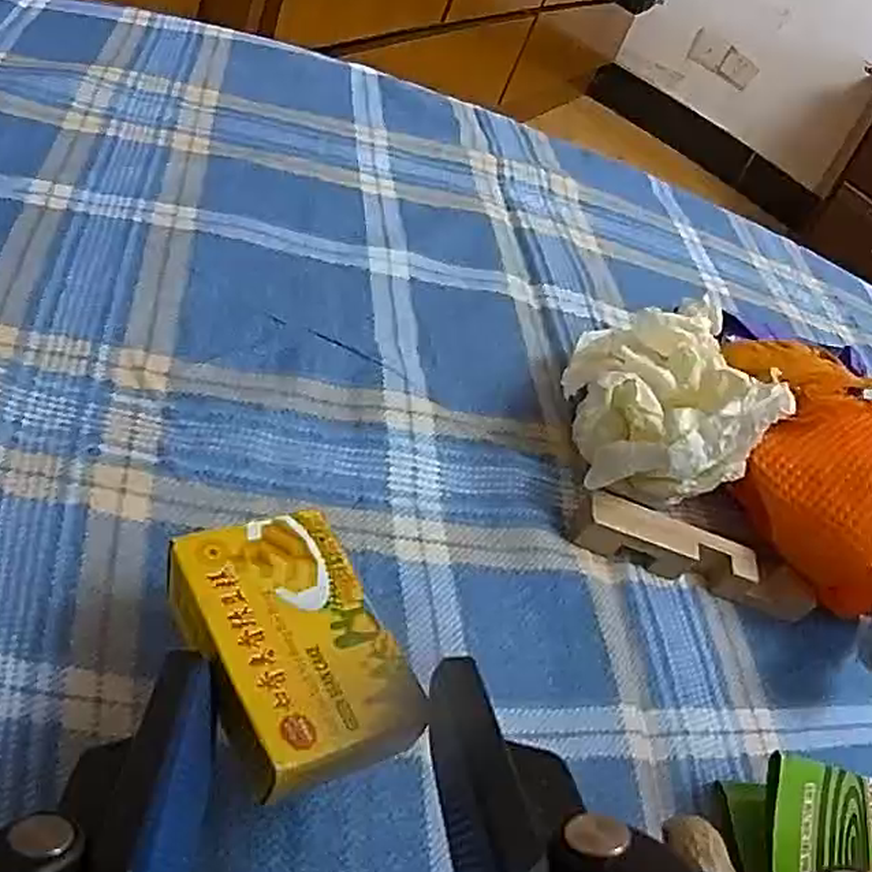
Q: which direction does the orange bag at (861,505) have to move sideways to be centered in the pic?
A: left
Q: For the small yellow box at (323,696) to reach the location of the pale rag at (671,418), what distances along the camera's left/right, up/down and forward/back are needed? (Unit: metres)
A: 0.080 to the right, 0.043 up, 0.066 forward
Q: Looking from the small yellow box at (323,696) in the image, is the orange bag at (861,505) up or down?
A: up
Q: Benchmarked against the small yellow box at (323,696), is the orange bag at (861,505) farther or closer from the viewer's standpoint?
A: farther
